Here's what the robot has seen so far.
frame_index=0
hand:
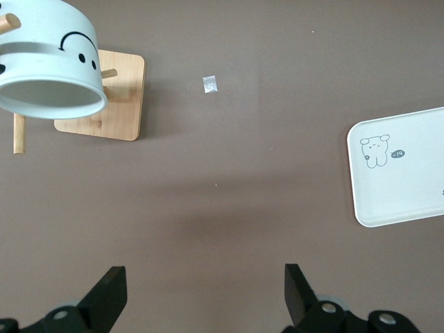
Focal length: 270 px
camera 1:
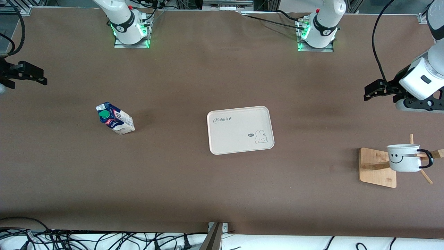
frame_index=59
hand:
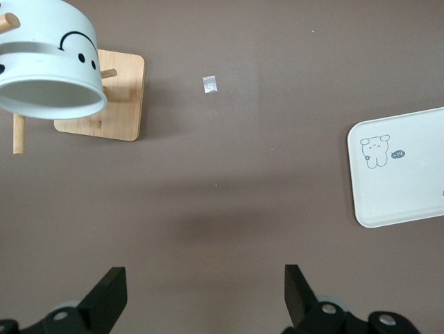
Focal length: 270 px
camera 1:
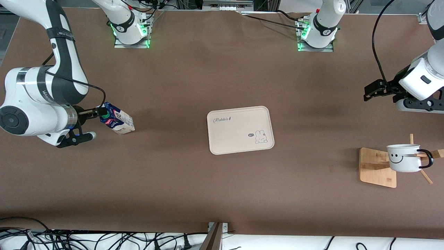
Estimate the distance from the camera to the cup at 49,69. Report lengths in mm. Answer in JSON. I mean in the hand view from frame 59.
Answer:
{"answer_mm": 225}
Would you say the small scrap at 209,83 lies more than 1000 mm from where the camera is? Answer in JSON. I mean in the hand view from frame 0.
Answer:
{"answer": false}
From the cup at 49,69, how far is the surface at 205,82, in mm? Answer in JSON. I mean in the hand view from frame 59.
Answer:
{"answer_mm": 321}
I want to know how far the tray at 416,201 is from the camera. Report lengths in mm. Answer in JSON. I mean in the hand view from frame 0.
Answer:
{"answer_mm": 553}
